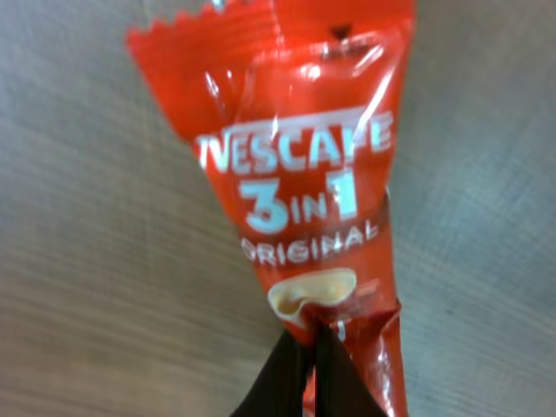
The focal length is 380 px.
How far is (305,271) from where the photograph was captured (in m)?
0.07

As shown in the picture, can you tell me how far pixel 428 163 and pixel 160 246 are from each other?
0.194 ft

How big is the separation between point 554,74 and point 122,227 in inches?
3.64

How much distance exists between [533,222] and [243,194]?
70 mm

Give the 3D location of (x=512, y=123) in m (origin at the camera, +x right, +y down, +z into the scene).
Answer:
(0.049, -0.018, 0.074)

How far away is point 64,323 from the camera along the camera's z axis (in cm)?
8.9

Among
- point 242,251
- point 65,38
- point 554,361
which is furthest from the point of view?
point 554,361

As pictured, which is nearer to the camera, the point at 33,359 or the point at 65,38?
the point at 65,38

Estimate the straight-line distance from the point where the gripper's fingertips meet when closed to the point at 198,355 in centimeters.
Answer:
2.8

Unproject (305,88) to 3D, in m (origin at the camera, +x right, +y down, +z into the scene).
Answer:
(0.005, -0.020, 0.061)

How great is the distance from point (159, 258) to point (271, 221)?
29 millimetres

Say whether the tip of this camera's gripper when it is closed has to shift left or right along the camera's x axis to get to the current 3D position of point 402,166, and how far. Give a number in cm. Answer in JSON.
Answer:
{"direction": "right", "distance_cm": 1.8}

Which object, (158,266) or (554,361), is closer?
(158,266)

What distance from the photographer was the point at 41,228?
0.257ft

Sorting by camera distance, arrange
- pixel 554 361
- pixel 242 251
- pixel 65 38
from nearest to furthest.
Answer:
pixel 65 38, pixel 242 251, pixel 554 361

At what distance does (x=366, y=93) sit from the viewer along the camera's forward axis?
2.45 inches

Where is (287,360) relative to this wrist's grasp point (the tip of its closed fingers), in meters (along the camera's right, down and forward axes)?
(-0.006, -0.005, -0.022)

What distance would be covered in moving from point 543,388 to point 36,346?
0.15 m

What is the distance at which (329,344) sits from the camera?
3.09 inches

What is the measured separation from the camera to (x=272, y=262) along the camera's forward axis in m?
0.07

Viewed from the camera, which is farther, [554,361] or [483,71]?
[554,361]

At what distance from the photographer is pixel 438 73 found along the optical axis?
0.226ft

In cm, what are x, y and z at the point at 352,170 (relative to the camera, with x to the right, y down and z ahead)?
(1.4, -0.7, 6.7)

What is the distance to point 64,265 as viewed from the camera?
0.08 meters

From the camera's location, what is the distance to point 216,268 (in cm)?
8.5

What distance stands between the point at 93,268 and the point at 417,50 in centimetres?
7.9
